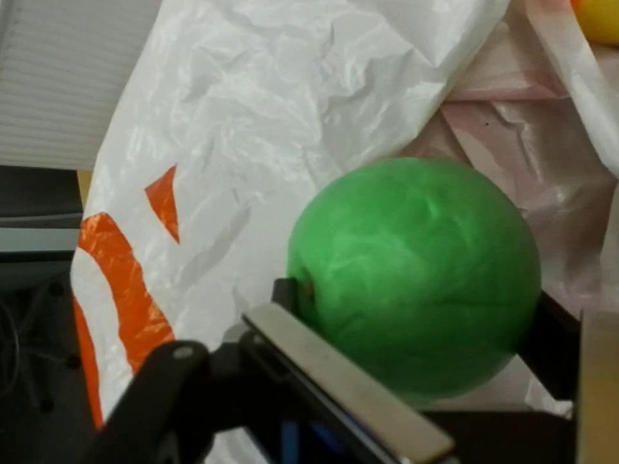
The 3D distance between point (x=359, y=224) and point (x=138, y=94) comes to 6 in.
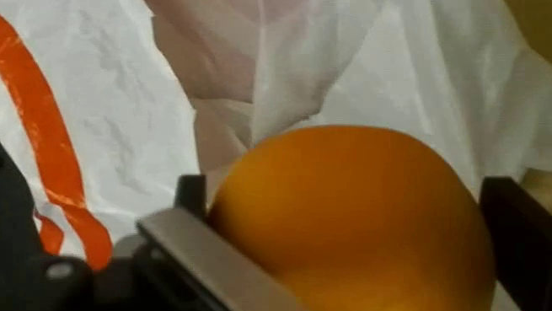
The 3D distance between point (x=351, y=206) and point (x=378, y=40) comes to 8 in.
